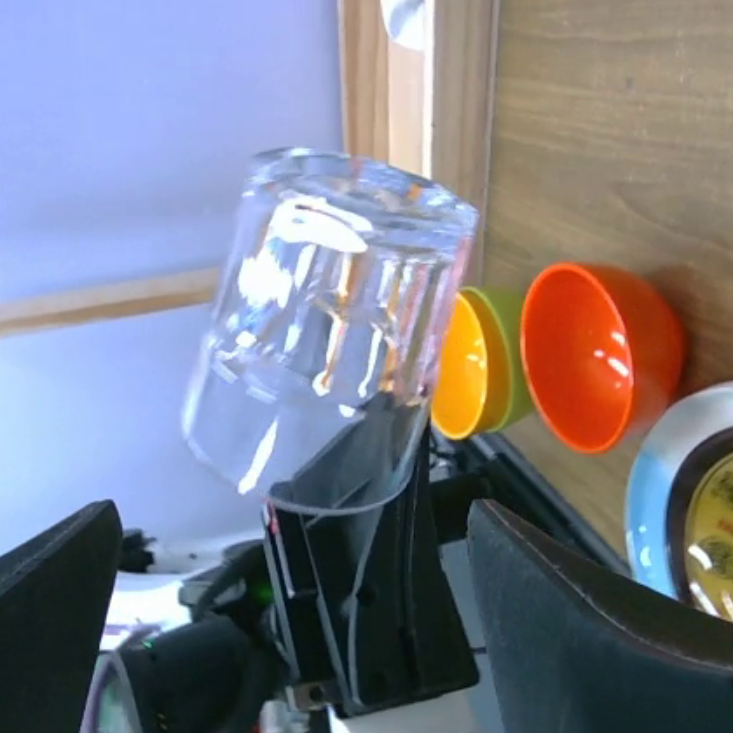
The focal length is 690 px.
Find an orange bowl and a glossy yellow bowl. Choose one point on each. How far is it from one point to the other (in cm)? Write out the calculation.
Orange bowl: pixel (601, 332), depth ~ 41.2 cm
Glossy yellow bowl: pixel (480, 344), depth ~ 47.1 cm
Gap across the image ~ 6.0 cm
Depth gap = 47.1 - 41.2 = 5.9 cm
Straight-line distance = sqrt(gap across the image**2 + depth gap**2) = sqrt(6.0**2 + 5.9**2) = 8.4 cm
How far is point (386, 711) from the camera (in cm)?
27.2
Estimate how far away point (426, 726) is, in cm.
27.2
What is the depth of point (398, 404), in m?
0.199
